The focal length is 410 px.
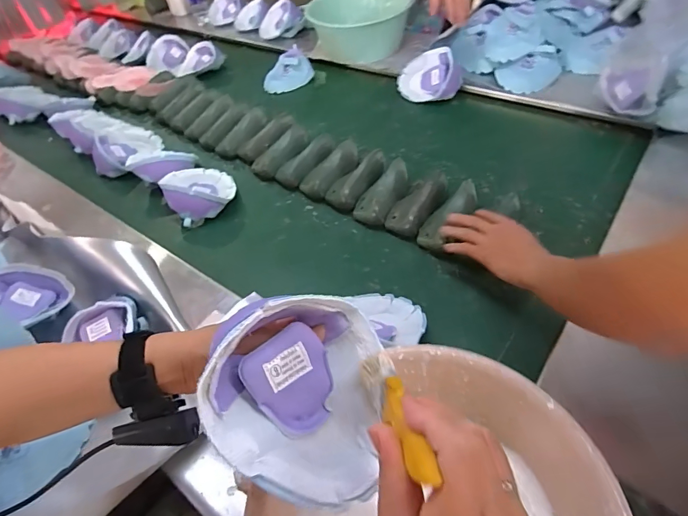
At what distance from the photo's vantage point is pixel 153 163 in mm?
909

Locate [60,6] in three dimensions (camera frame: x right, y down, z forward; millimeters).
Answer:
(-1230, -1092, 1784)

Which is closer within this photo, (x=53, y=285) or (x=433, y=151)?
(x=53, y=285)

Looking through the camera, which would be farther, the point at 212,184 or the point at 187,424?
the point at 212,184

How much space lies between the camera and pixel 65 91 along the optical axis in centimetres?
141.2

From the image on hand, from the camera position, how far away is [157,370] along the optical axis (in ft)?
1.147

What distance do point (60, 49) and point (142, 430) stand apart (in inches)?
68.53

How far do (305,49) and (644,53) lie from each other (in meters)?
0.936

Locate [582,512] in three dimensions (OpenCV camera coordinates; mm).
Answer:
(214, 228, 368)

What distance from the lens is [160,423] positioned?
36.4 cm

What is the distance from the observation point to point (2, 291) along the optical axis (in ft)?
2.135

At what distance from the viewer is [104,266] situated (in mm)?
646

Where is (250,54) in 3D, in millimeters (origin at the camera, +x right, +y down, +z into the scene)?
(-332, -723, 1458)

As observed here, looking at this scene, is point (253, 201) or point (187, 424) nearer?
point (187, 424)

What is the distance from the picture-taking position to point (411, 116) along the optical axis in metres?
1.053

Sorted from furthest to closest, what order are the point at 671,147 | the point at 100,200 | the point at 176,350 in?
the point at 100,200 → the point at 671,147 → the point at 176,350

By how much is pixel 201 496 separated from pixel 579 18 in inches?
53.63

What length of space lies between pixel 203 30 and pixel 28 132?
0.768m

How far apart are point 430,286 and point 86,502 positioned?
528 millimetres

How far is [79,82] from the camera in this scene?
1394 mm

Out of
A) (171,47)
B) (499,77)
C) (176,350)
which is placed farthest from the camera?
(171,47)

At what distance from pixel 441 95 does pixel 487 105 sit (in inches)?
4.64

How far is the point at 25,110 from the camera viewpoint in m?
1.246
